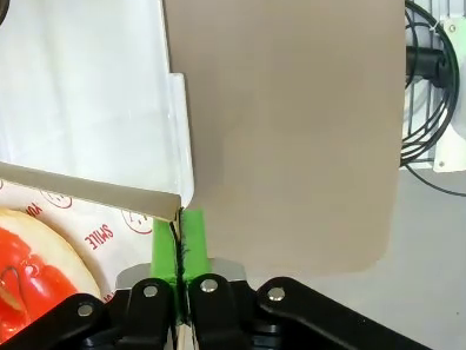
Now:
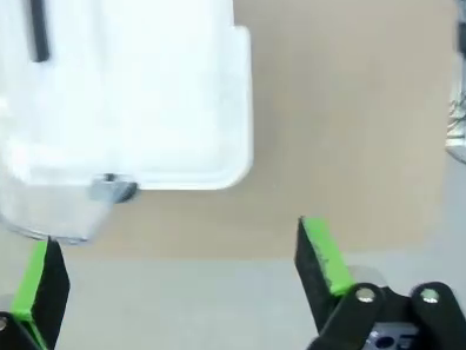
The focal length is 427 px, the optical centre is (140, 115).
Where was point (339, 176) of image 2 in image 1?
[281, 206]
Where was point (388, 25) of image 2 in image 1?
[328, 65]
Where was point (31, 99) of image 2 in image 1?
[0, 132]
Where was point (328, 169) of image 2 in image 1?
[270, 199]
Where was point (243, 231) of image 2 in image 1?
hidden
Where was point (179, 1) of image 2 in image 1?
[120, 48]
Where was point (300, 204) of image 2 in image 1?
[244, 230]
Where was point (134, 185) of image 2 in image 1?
hidden
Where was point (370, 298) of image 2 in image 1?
on the gripper
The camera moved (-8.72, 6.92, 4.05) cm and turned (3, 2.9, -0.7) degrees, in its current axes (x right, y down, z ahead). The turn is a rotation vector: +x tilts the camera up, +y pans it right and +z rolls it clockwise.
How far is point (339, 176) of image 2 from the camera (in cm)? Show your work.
Match in image 1: (281, 206)
Lens distortion: too large to triangulate
Depth by eye: about 46.2 cm
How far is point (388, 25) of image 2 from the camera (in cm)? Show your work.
Match in image 1: (328, 65)
Lens distortion: too large to triangulate
Depth by eye: about 40.2 cm
